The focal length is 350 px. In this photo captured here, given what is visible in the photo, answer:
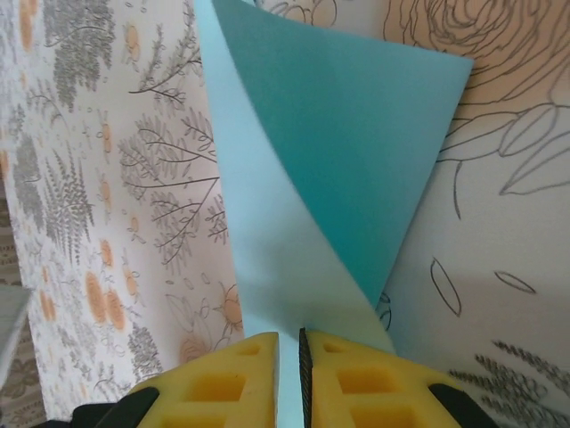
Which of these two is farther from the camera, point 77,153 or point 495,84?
point 77,153

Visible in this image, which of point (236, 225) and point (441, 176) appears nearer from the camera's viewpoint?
point (441, 176)

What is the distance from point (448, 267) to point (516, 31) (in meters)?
0.05

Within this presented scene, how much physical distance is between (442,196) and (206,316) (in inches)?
4.51

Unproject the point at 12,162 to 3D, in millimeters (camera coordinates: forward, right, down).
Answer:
(427, -341, -63)

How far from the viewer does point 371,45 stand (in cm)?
7.3

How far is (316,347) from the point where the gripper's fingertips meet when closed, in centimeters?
1.7

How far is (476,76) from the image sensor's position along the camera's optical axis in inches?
2.64

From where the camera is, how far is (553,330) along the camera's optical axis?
0.211ft

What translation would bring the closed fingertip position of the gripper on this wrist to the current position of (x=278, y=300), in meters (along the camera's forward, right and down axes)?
(0.002, -0.004, -0.012)

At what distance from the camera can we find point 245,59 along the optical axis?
0.09 m

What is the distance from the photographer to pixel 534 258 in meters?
0.07

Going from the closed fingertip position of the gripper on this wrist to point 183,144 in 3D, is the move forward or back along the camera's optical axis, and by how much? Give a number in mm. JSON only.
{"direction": "forward", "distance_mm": 51}

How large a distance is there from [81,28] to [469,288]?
0.801 ft

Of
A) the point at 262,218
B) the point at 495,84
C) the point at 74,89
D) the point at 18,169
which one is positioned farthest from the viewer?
the point at 18,169

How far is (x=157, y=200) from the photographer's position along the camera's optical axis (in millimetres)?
168

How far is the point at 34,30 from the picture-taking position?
27.6 centimetres

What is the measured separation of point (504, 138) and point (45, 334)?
54.1cm

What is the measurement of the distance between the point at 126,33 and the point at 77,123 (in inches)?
3.92

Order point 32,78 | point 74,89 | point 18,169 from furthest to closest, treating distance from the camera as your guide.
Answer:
1. point 18,169
2. point 32,78
3. point 74,89

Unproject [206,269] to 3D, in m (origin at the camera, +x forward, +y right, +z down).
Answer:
(0.146, -0.034, 0.024)

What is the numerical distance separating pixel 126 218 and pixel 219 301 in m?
0.09

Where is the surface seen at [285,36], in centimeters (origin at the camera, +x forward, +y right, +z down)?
(8.1, -0.1, -4.1)

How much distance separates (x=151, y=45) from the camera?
0.495 ft

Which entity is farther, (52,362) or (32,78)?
(52,362)

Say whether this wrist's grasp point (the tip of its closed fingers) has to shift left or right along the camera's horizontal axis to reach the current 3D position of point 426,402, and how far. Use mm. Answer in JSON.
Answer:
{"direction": "right", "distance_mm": 22}

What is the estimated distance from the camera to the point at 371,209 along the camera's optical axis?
78mm
